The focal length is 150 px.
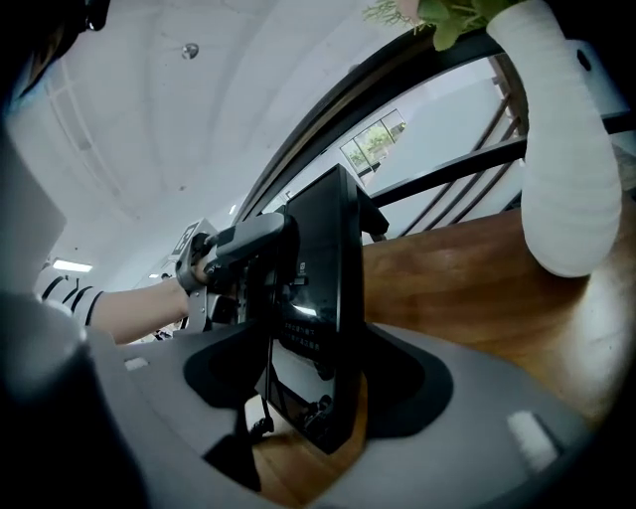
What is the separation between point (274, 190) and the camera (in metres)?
0.551

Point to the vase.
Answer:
[566, 169]

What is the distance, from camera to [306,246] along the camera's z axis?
116 millimetres

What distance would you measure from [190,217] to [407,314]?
547.5cm

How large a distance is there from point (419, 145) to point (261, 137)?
4.821 meters

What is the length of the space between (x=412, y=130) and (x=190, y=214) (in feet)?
18.010

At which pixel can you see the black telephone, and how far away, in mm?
(320, 297), 100 mm

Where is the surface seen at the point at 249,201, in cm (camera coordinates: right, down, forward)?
(-31.8, -24.0, 66.6)

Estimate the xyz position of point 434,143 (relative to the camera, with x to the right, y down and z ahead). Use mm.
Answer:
(1204, -1098, 1093)

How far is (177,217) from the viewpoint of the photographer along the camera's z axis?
135.76 inches

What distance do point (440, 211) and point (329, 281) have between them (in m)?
1.867

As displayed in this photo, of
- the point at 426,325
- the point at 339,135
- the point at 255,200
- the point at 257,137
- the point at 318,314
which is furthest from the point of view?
the point at 257,137

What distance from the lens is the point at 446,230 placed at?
0.234 meters

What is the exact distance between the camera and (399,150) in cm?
132.0

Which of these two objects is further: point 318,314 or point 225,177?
point 225,177

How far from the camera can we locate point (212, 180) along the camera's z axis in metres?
3.796

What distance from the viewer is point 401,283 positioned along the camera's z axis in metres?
0.218

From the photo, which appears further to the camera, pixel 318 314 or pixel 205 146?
pixel 205 146

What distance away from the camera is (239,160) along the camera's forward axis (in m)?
4.095
